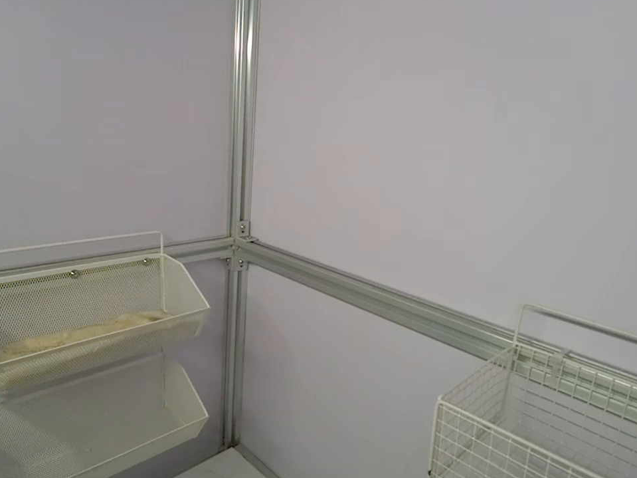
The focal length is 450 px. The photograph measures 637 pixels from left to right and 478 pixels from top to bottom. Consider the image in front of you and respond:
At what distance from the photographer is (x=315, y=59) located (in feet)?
2.218

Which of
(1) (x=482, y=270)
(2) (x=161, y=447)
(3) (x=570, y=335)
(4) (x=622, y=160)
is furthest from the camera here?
(2) (x=161, y=447)

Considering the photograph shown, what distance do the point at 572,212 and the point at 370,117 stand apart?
0.260 metres

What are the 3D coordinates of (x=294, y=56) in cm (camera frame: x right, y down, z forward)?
(-4.4, -26.2, 70.3)

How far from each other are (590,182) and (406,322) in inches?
9.78

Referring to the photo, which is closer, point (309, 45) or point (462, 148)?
point (462, 148)

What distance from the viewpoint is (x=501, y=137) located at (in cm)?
51.6

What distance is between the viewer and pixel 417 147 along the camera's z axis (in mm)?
581

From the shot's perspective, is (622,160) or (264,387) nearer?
(622,160)

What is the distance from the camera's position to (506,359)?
1.668 ft

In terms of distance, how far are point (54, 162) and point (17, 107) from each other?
0.256ft

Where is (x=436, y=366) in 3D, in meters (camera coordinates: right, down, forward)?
(0.144, 0.153, 0.597)

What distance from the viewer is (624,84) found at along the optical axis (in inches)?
17.50

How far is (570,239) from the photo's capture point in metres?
0.484

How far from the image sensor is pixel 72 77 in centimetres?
56.8

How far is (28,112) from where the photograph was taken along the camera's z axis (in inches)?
20.98

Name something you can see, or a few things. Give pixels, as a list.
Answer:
- cloth (76,336)

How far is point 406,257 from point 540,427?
0.225 metres
